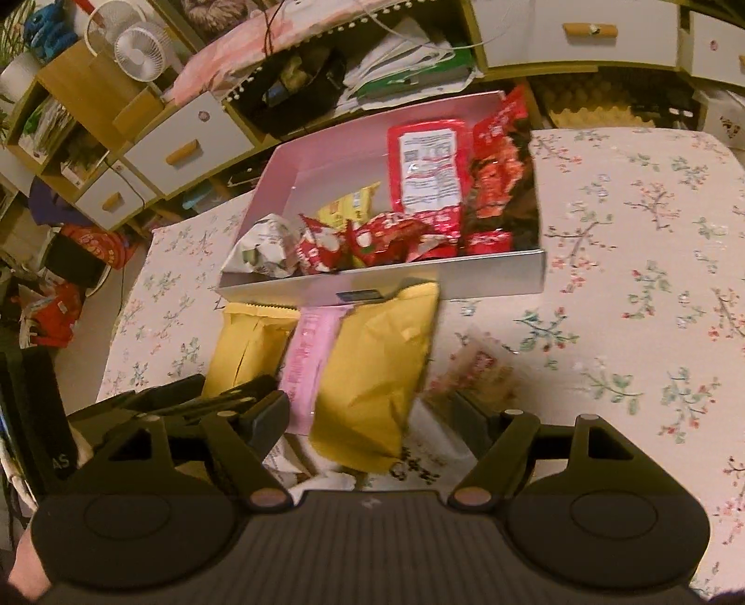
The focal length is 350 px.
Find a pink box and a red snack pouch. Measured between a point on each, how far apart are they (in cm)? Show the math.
Pink box: pixel (314, 169), depth ≈ 37.4 cm
Red snack pouch: pixel (321, 248), depth ≈ 21.9 cm
Gap across the image ≈ 13.2 cm
Depth gap = 37.4 - 21.9 = 15.5 cm
Total distance = sqrt(gap across the image^2 + depth gap^2) = sqrt(13.2^2 + 15.5^2) = 20.4 cm
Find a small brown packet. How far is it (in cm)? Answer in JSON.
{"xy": [254, 334], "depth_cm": 24.3}
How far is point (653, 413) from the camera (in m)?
0.147
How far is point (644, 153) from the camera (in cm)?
21.9
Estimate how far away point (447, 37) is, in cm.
54.9
